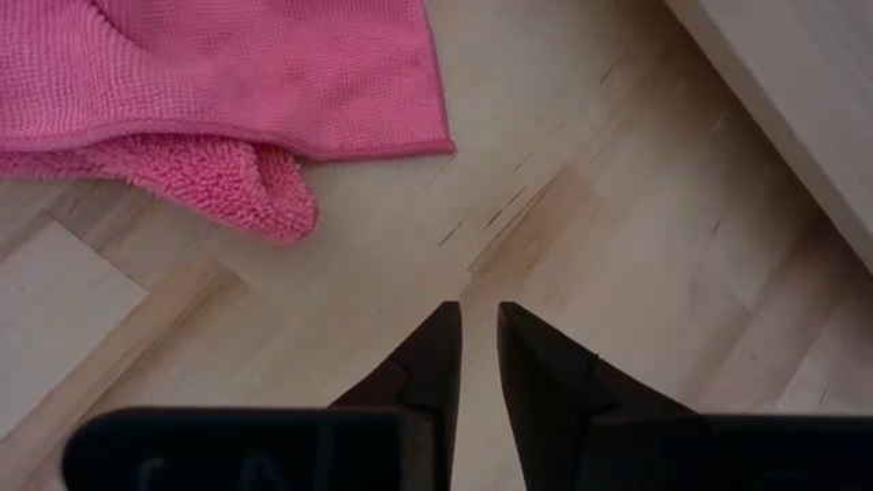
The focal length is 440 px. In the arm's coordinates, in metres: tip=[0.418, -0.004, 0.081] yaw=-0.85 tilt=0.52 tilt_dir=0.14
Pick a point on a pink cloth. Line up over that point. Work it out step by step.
Pink cloth: at (168, 94)
Spot straight below the gripper: (405, 310)
Gap right in the picture ≈ -0.083 m
Gap up in the picture ≈ 0.068 m
Picture right, in the arm's axes = (cos(yaw), sin(yaw)) = (cos(-0.85), sin(-0.85)) = (0.660, -0.751)
Picture up, in the arm's axes = (-sin(yaw), cos(yaw)) = (0.751, 0.660)
Move = gap right * picture right + gap up * picture up = -0.083 * (0.660, -0.751) + 0.068 * (0.751, 0.660) = (-0.004, 0.107) m
New position = tip + move = (0.418, -0.004) + (-0.004, 0.107) = (0.414, 0.103) m
Length of the move = sqrt((-0.004)^2 + 0.107^2) = 0.107 m
Lined up to begin with (within 0.02 m)? 0.107 >= 0.02, so no
